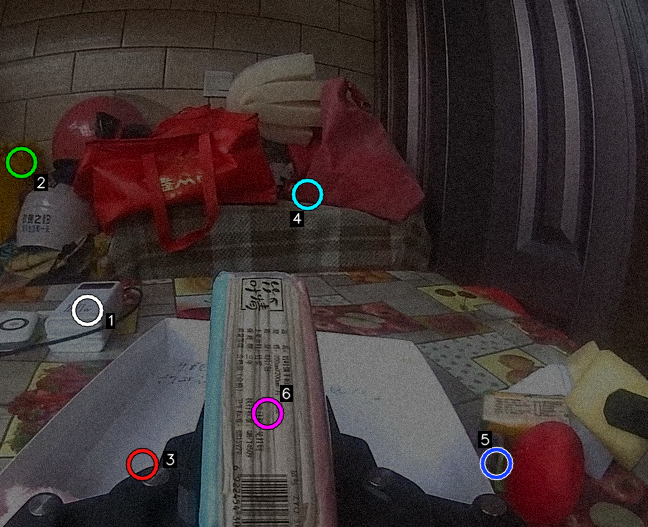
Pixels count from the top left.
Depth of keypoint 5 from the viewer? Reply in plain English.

Approximately 19 cm.

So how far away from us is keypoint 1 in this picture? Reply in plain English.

Roughly 35 cm from the viewpoint.

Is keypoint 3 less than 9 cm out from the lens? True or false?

false

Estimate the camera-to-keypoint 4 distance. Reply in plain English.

Its depth is about 88 cm.

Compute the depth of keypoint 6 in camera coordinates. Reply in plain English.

Close to 7 cm.

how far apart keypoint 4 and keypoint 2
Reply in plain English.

I'd say 71 cm.

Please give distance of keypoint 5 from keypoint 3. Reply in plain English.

Approximately 23 cm.

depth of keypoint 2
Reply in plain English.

Roughly 67 cm from the viewpoint.

